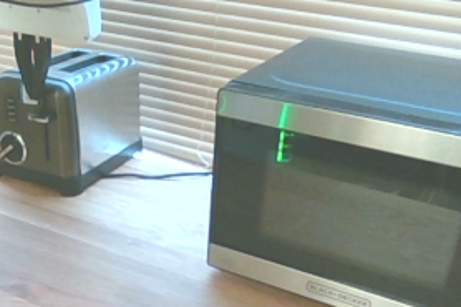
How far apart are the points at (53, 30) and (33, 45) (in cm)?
4.7
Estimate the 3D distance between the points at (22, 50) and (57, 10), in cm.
9.1
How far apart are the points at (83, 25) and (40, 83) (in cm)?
12.3
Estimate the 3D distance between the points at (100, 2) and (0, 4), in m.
0.141
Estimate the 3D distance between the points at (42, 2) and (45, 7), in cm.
0.8
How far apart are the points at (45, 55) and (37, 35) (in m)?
0.030
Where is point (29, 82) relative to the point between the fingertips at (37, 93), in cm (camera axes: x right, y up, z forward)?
-0.9, 1.3, -1.6
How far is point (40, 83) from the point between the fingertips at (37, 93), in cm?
2.6
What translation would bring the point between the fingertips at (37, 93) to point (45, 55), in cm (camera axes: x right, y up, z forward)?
1.9, 4.4, -4.4
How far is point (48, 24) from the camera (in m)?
0.878
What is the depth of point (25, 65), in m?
0.935
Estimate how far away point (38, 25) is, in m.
0.886
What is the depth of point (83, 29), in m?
0.859
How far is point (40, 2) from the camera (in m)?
0.871
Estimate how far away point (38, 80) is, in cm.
93.8
